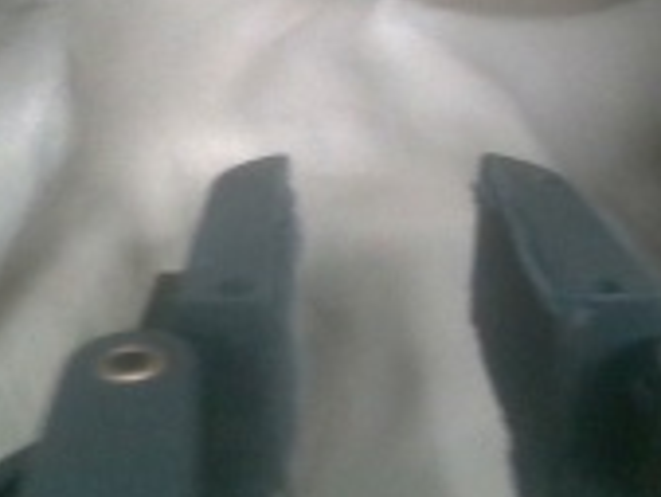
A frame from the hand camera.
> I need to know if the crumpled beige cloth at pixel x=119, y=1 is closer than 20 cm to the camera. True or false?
true
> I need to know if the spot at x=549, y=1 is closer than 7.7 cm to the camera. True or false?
false
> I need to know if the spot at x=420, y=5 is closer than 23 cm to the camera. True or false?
true
